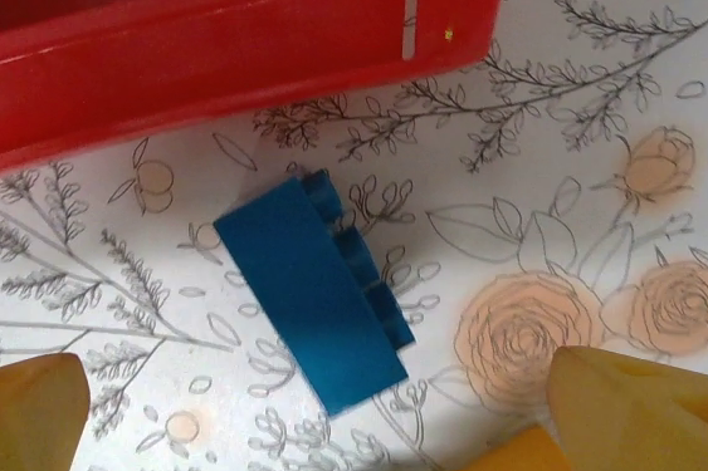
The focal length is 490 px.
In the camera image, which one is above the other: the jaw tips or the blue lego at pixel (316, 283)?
In the camera image, the blue lego at pixel (316, 283) is above the jaw tips.
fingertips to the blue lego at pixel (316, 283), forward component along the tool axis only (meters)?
About 0.010 meters, forward only.
